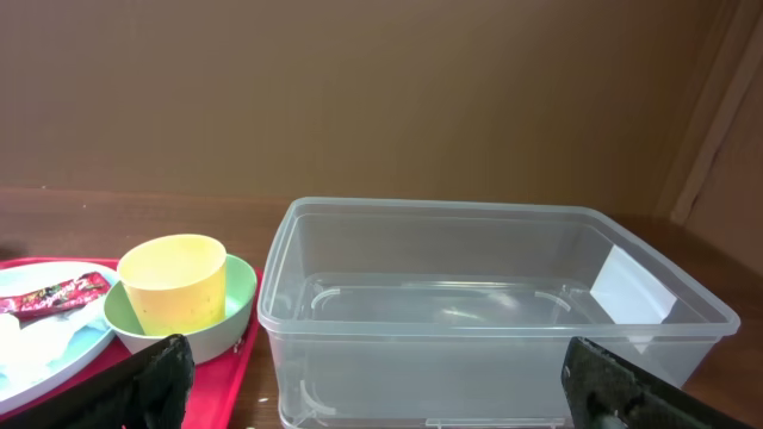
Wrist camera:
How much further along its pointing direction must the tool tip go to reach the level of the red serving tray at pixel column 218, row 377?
14.9 centimetres.

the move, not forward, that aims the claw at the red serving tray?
12.6 centimetres to the left, 17.1 centimetres down.

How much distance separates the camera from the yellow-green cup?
32.4 centimetres.

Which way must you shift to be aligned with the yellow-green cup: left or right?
Left.

